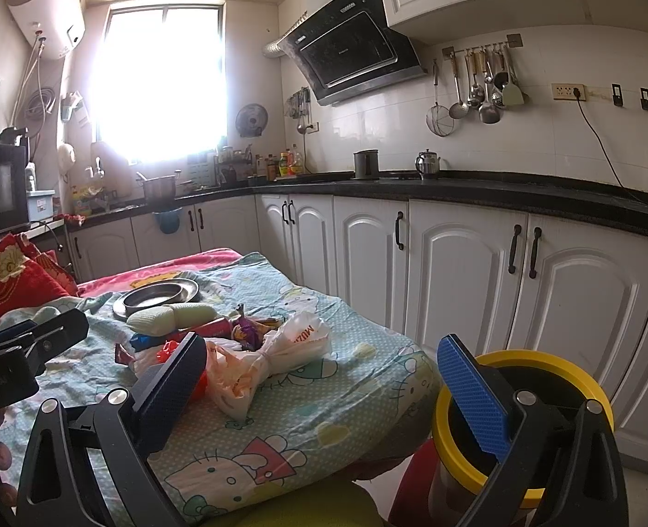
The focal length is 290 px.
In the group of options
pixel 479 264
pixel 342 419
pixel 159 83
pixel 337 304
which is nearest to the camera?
pixel 342 419

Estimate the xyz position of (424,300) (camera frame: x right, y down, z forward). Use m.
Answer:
(0.335, 0.126, 0.901)

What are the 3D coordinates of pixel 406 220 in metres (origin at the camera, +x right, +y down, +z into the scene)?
(0.267, -0.141, 0.889)

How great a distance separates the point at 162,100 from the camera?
173.7 centimetres

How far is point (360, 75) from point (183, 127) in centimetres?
144.3

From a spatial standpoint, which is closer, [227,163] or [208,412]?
[208,412]

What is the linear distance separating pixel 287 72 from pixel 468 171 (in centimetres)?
193.0

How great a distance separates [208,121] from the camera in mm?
2002

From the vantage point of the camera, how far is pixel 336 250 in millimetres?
1246

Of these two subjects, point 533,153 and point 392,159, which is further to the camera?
point 392,159

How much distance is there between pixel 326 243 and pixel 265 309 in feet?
2.728

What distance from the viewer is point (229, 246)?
1.777m

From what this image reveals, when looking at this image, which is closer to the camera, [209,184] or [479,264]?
[479,264]

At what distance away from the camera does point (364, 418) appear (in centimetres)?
25.6

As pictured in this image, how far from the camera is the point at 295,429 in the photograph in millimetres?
236

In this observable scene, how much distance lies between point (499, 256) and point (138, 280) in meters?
0.985

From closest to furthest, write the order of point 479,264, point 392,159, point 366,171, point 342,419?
point 342,419 < point 479,264 < point 366,171 < point 392,159

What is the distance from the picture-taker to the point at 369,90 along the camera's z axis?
147.6cm

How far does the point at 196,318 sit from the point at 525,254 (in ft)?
2.368

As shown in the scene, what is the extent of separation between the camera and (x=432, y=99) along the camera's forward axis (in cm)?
119.2

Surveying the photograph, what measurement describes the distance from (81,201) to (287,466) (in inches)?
85.92

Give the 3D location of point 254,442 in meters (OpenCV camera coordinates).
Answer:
(-0.064, 0.165, 0.219)

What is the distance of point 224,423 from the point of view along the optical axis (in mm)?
239
